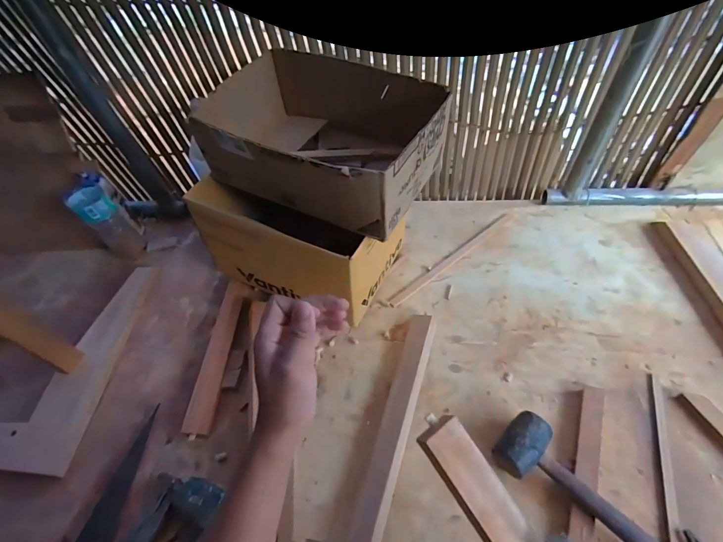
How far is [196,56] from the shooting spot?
777 millimetres

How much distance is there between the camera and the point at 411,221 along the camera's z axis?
0.945 metres

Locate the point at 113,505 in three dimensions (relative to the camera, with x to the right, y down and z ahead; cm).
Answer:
(-40.9, 38.6, 59.0)

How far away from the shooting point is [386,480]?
564 millimetres

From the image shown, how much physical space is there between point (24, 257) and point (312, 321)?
41.73 inches

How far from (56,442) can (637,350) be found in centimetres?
109.0

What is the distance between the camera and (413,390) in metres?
0.652

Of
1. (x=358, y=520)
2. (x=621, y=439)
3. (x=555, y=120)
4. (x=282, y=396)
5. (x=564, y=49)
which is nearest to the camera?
(x=282, y=396)

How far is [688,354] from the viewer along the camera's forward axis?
674mm

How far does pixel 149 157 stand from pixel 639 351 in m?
1.205

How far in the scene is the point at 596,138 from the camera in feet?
2.483

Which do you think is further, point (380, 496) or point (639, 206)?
point (639, 206)

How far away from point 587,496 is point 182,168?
1137 millimetres

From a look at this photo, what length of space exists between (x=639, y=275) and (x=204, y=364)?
0.931 meters

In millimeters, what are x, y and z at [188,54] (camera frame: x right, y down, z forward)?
(-374, -468, 773)

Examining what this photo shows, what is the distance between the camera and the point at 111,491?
602 mm

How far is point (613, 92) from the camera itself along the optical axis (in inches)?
27.04

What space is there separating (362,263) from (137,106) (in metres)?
0.690

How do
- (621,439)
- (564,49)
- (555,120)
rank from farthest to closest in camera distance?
(555,120) > (564,49) > (621,439)

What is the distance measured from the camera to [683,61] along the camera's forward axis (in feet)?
2.266

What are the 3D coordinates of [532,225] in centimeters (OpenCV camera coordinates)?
(42.3, -11.2, 88.3)

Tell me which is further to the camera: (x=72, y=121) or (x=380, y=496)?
(x=72, y=121)

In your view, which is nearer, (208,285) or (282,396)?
(282,396)
